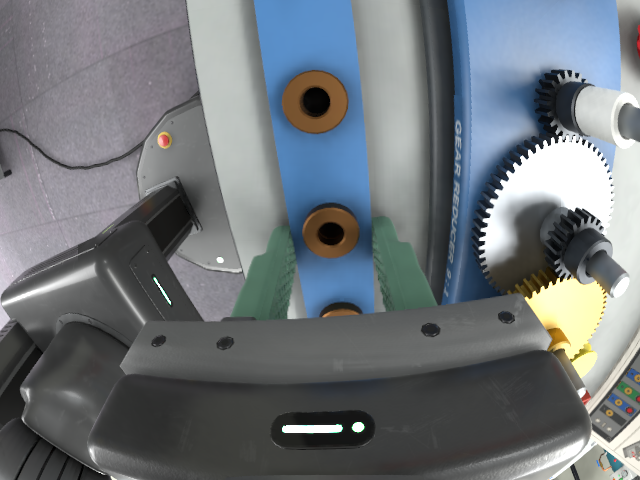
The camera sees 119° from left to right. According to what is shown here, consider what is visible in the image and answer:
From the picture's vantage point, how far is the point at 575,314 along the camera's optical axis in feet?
0.403

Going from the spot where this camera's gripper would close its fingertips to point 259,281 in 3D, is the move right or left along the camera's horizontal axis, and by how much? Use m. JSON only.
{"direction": "left", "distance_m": 0.030}

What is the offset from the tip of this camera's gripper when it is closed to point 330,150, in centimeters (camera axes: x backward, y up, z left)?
(3.1, 3.8, 0.2)

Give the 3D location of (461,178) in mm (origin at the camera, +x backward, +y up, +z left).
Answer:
(-128, 28, -64)

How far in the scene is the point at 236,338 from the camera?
0.240ft

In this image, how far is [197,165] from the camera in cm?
78.4

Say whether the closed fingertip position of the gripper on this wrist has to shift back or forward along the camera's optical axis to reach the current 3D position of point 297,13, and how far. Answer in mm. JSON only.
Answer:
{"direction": "back", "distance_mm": 61}

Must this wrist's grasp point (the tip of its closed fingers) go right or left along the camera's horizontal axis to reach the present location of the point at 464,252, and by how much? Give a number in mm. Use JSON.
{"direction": "right", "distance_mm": 65}

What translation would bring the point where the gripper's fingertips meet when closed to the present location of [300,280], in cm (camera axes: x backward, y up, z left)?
(-0.3, -2.3, 1.8)

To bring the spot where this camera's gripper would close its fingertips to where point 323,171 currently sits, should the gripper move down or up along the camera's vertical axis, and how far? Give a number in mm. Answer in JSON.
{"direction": "up", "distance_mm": 30}

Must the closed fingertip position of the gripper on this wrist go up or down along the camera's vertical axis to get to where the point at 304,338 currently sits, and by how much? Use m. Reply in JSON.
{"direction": "down", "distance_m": 0.025}

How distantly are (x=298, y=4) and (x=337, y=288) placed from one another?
14.2 centimetres

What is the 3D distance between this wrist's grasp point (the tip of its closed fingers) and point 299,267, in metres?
0.024

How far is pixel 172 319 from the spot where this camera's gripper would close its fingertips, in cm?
21.5

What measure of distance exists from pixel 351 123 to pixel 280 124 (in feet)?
0.101

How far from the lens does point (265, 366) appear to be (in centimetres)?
6.4

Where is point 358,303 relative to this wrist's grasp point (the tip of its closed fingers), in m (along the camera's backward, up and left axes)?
(-0.010, -0.038, -0.015)

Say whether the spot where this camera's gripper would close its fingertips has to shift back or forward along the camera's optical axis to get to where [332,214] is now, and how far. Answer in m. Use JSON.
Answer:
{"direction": "back", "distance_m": 0.025}

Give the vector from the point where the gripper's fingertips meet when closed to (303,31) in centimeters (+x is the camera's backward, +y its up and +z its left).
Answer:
(5.7, 8.5, 1.4)
